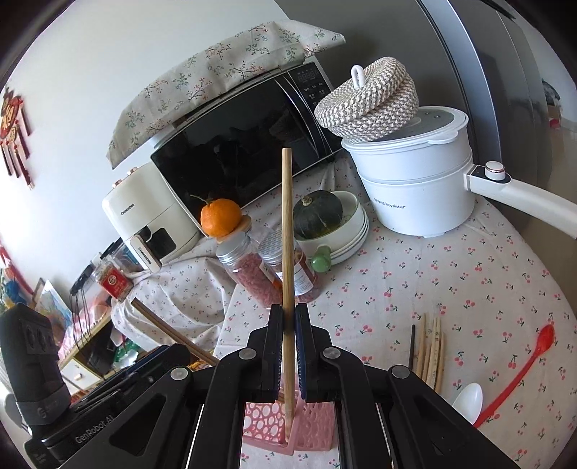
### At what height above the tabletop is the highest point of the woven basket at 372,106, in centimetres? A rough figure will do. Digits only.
27

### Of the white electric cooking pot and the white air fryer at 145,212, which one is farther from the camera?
white air fryer

